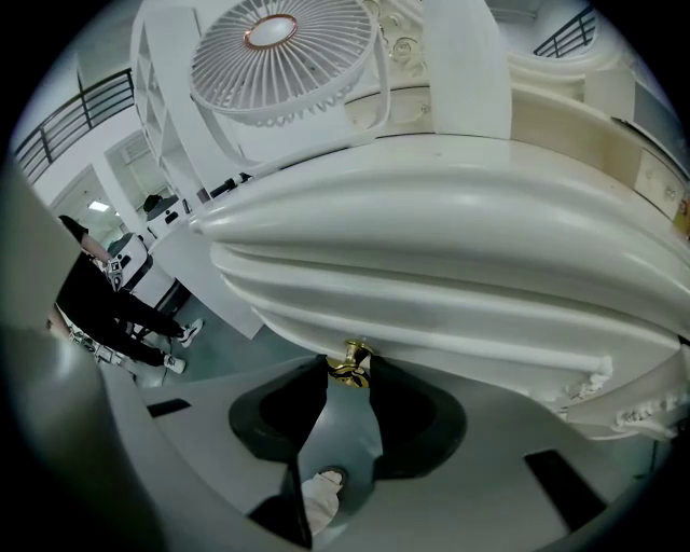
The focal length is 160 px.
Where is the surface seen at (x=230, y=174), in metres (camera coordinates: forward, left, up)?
(0.599, 0.555, 0.494)

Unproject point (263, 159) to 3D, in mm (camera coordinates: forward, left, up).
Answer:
(571, 363, 517)

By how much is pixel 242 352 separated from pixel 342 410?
29.00 inches

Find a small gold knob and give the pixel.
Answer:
[350, 366]

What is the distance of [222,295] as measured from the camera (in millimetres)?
744

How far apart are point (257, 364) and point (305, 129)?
1.100 metres

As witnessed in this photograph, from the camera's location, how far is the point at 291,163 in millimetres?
106

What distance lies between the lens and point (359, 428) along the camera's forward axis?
43.6 centimetres

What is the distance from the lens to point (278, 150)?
0.505 m

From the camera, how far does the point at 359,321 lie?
0.085 meters

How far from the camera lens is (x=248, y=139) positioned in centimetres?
52.1

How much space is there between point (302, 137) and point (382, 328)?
62.1cm

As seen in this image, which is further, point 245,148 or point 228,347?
point 228,347

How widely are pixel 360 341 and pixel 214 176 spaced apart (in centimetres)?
91.2

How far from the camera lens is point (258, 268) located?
0.096 metres

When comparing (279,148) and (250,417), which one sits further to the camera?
(279,148)

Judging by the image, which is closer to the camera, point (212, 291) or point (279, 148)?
point (279, 148)

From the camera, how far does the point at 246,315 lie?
2.908 feet
